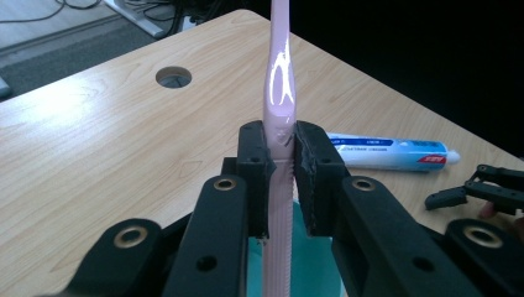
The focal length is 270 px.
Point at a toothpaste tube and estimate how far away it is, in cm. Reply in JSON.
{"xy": [368, 151], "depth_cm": 31.0}
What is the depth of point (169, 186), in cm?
27.0
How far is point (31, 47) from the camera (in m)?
1.211
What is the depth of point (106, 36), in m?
1.353
